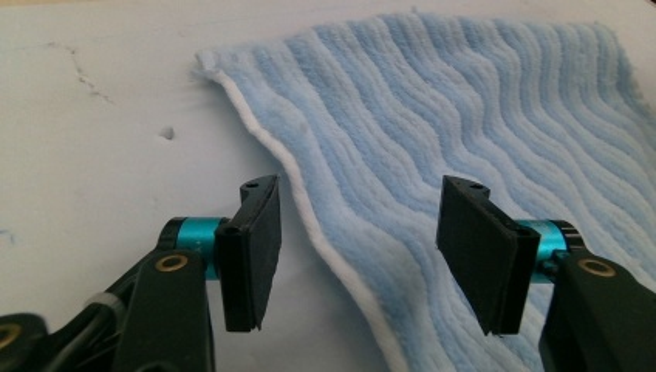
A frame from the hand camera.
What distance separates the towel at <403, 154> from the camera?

14.6 cm

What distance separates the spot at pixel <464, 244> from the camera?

8.5 cm

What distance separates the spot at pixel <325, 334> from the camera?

10.8 cm

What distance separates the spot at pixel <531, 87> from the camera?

19.1 cm

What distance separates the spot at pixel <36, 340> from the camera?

5.2 cm

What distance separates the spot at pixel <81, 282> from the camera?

9.9 cm

